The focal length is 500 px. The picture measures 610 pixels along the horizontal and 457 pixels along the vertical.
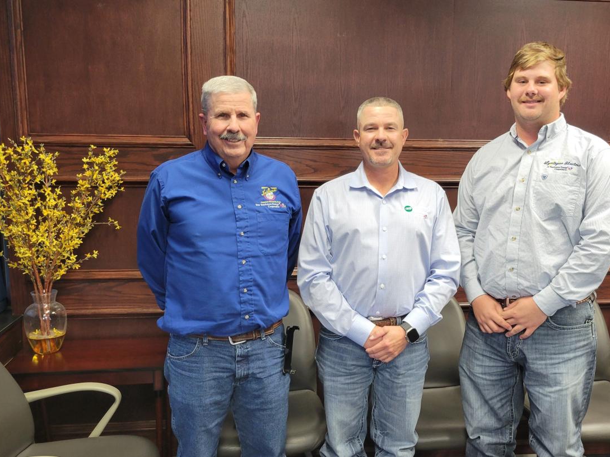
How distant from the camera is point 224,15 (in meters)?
2.42

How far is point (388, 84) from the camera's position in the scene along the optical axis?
2.55m

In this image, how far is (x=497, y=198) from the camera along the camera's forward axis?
1.90 m

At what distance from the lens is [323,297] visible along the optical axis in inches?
71.9

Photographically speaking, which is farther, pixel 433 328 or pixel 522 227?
pixel 433 328

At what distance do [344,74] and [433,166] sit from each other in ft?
2.18

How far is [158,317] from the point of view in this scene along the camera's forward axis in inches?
101

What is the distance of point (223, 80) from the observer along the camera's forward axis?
1.71 metres

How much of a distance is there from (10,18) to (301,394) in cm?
216

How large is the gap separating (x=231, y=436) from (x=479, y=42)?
220 centimetres

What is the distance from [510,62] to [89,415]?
283 centimetres

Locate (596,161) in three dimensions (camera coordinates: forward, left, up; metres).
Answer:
(1.77, -1.03, 0.24)

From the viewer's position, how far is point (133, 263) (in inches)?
99.5

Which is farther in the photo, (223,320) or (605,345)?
(605,345)

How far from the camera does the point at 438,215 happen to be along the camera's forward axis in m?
1.90

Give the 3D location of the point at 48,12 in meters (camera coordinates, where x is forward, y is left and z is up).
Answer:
(2.35, 1.18, 1.00)

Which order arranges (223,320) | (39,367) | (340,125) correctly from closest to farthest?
(223,320)
(39,367)
(340,125)

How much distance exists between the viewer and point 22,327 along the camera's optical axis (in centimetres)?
247

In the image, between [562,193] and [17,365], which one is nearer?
[562,193]

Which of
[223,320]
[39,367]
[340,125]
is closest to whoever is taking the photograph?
[223,320]

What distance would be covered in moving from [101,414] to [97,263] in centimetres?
80

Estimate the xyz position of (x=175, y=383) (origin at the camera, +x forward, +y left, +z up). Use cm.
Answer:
(175, 45, -54)

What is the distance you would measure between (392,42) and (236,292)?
1571mm
